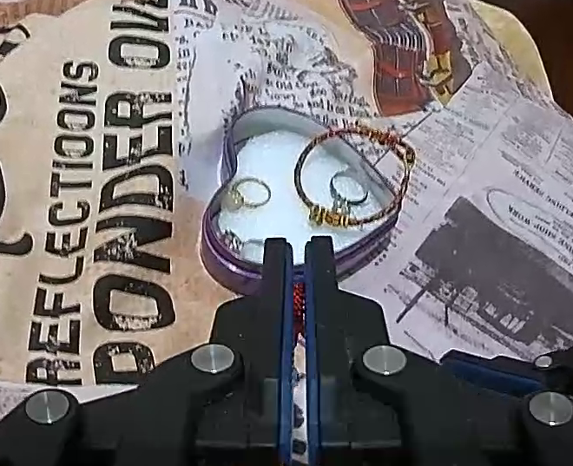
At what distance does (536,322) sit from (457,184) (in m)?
0.104

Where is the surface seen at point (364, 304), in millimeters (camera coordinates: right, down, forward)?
(15, 14, 103)

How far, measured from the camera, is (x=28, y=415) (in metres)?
0.071

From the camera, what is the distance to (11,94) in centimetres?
27.6

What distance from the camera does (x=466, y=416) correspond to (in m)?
0.074

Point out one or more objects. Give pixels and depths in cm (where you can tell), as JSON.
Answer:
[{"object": "tin", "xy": [214, 246], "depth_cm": 25.0}, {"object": "red cord bracelet", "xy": [299, 298]}]

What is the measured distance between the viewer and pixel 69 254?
0.244 meters

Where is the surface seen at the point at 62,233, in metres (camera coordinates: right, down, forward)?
(-0.112, 0.004, 0.254)

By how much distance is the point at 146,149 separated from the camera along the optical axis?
284 millimetres

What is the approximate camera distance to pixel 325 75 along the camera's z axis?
364mm

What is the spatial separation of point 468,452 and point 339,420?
20mm

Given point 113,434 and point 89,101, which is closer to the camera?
point 113,434

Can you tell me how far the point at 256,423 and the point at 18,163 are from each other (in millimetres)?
237

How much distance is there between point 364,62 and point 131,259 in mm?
238

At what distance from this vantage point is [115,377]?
207mm

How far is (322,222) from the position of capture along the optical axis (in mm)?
275

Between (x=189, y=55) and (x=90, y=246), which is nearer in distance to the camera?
(x=90, y=246)

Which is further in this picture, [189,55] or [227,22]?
[227,22]
